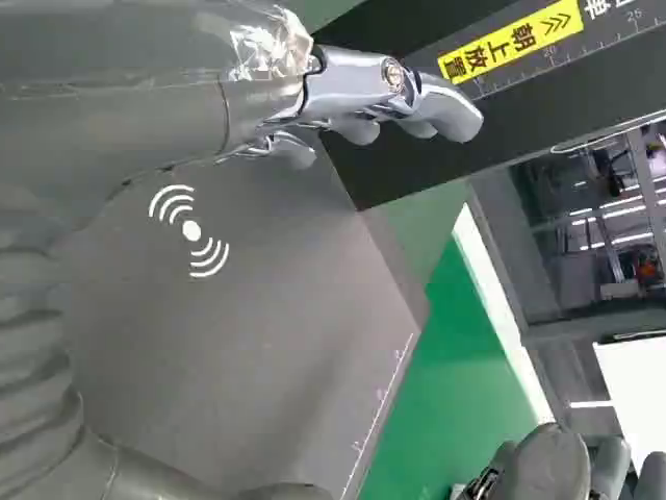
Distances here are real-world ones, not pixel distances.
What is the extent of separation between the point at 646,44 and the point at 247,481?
31.9cm

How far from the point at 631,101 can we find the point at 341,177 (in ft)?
0.680

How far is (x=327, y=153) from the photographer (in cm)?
35.9

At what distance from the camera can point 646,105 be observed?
0.248 metres

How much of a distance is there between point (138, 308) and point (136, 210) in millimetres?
47

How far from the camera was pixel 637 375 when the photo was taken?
7.318 ft

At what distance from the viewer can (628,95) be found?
25.0 centimetres

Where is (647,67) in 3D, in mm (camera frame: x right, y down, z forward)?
(179, -104, 238)

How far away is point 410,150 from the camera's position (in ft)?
1.072

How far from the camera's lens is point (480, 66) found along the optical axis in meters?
0.277

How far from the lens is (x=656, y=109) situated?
0.248 m

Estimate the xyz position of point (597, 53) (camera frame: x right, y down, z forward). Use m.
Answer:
(0.154, -0.114, 0.245)

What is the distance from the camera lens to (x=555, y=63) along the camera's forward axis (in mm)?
258

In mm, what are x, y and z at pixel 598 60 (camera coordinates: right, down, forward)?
(155, -111, 247)

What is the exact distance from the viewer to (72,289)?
187mm

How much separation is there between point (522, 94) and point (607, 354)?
2507 mm

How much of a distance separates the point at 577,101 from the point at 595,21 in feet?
0.147

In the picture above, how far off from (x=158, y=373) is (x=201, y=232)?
0.248ft
